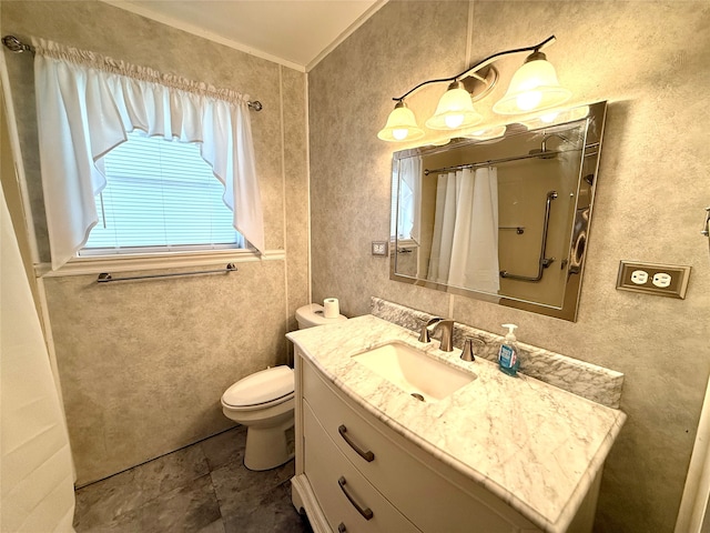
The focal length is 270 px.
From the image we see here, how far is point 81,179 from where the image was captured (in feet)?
4.22

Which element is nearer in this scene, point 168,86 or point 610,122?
point 610,122

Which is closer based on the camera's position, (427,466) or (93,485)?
(427,466)

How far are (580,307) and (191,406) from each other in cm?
210

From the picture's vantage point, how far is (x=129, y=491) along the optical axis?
146 centimetres

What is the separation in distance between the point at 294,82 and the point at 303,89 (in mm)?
69

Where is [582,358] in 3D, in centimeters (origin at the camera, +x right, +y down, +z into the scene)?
(70, 28, 84)

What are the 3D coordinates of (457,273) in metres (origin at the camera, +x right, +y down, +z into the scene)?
(0.43, 0.03, 1.16)

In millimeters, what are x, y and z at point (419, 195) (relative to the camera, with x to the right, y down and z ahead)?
(303, -329, 1282)

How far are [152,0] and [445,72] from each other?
4.80ft

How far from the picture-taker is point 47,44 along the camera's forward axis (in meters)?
1.18

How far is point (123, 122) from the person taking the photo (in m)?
1.36

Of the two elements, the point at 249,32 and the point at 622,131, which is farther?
the point at 249,32

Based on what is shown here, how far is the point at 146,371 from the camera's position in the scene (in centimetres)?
159

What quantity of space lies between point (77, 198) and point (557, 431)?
204 centimetres

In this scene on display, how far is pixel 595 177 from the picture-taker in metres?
0.79

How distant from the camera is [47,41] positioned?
1.18 meters

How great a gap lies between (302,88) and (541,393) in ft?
7.09

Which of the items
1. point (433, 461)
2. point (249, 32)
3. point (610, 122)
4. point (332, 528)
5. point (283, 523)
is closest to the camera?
point (433, 461)

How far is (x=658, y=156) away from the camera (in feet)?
2.29

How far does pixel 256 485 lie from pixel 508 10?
2367mm

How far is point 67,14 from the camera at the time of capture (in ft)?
4.09

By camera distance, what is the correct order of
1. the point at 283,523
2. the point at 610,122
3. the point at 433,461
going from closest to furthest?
the point at 433,461, the point at 610,122, the point at 283,523
